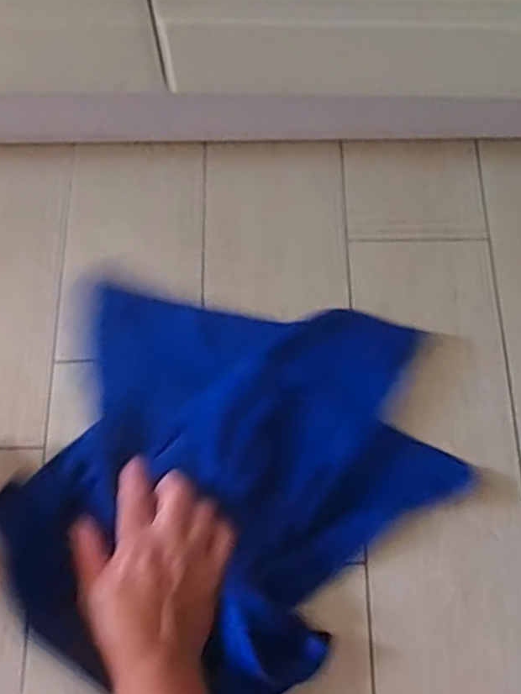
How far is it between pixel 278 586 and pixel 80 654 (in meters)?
0.143

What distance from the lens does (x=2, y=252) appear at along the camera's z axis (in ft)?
1.843

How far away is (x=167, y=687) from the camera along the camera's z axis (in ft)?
1.307

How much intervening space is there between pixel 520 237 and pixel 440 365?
0.138m

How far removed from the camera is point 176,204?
0.575m

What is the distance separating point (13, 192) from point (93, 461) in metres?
0.256

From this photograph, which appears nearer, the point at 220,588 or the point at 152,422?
the point at 220,588

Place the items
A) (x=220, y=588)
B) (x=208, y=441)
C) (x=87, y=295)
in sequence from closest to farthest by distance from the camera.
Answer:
(x=220, y=588) → (x=208, y=441) → (x=87, y=295)

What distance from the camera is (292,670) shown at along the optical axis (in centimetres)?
42.9

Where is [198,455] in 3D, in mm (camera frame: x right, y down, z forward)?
(-45, 79, 482)

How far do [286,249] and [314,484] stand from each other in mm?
202

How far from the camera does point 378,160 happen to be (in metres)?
0.588

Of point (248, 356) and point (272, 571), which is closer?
point (272, 571)

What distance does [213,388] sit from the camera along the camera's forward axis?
505mm

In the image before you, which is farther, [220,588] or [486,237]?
[486,237]

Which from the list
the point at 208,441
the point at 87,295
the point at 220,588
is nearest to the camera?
the point at 220,588

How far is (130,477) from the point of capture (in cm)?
47.1

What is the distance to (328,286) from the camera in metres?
0.549

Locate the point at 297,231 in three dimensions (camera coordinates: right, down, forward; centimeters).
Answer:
(3.2, -9.9, 56.9)

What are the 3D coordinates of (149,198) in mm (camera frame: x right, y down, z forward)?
(-95, -128, 577)

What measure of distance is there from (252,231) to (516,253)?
22.4 cm

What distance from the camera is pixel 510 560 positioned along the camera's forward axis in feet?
1.551

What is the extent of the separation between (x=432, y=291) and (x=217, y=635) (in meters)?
0.312
